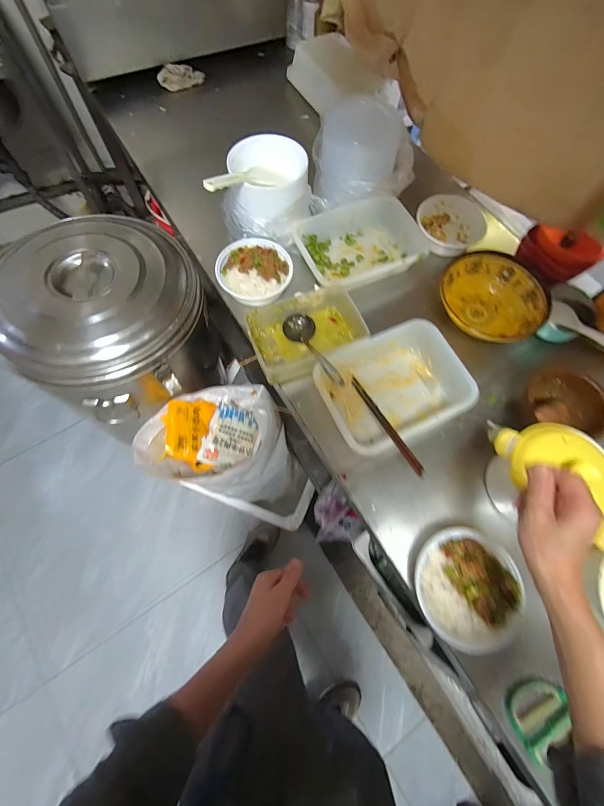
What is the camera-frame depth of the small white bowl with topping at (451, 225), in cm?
84.3
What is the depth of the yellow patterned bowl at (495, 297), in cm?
73.1
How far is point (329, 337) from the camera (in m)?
0.66
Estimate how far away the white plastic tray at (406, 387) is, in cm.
65.8
